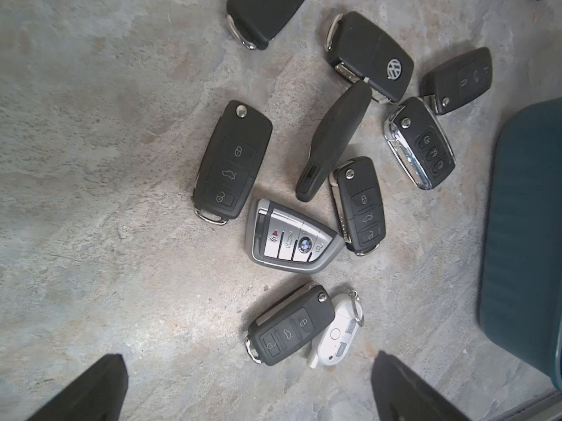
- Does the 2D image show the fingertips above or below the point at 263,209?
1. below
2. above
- 1. below
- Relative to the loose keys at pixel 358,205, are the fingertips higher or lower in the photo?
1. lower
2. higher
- 1. lower
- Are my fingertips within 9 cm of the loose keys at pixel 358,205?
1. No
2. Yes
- 1. No
